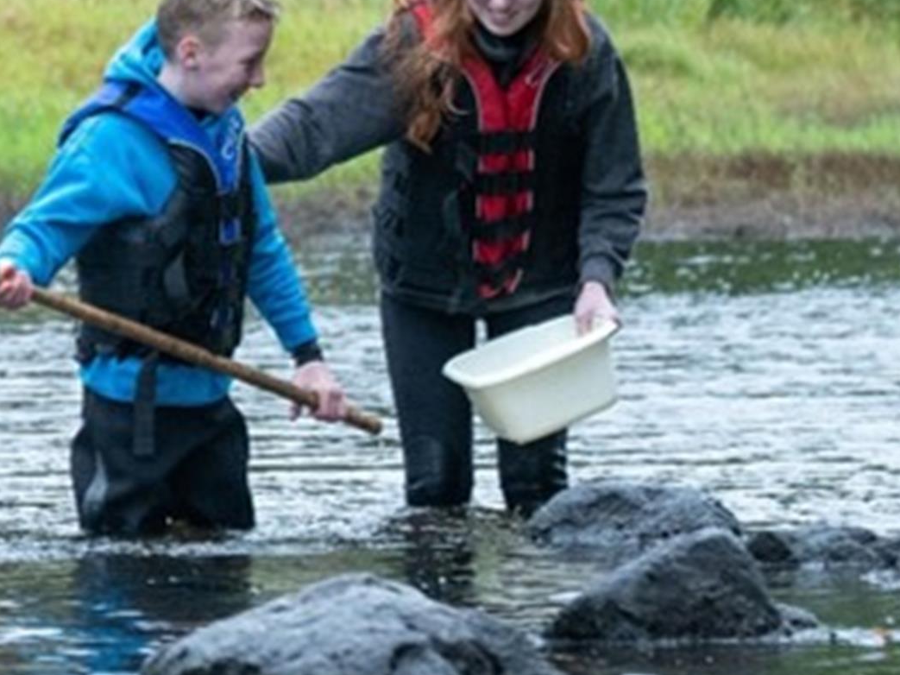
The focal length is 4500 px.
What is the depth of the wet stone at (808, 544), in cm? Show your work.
Edge pixels: (747, 548), (879, 542)
True span ≈ 34.7 cm
Apparent span = √((879 − 747)² + (548 − 542)²) = 132 px
Distance = focal length × true span / apparent span = 4500 × 34.7 / 132 = 1183.0 cm
